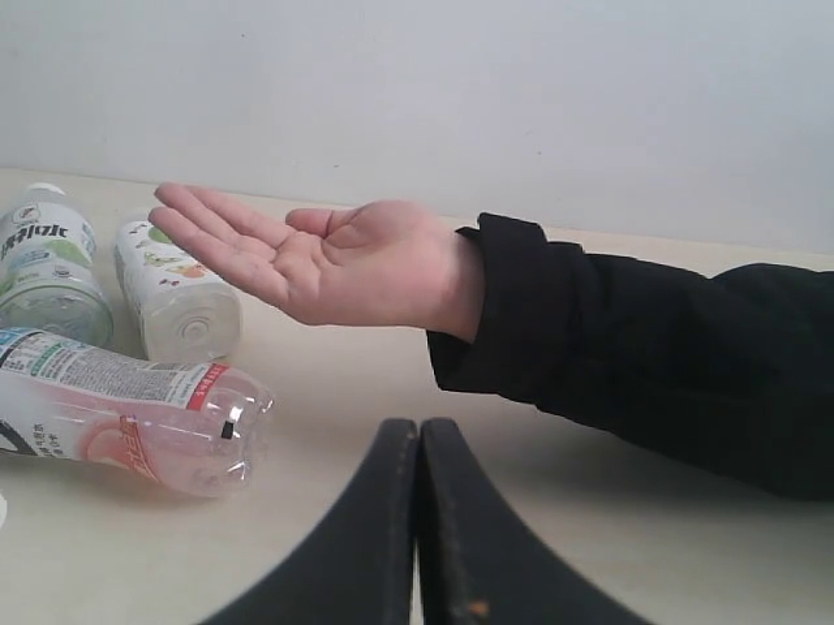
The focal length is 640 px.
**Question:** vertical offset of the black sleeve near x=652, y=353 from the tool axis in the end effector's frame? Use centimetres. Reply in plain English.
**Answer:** In the end effector's frame, the vertical correction needed to align with the black sleeve near x=652, y=353 is 5.5 centimetres down.

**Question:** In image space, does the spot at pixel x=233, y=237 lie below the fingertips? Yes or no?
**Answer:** No.

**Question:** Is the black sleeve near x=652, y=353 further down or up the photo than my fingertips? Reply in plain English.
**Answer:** In the photo, the black sleeve near x=652, y=353 appears further up.

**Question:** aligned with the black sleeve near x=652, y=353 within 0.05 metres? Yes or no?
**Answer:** no

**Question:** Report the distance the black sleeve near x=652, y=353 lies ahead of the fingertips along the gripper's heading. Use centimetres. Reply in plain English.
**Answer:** For the fingertips to be even with the black sleeve near x=652, y=353, the arm must advance 15.4 centimetres.

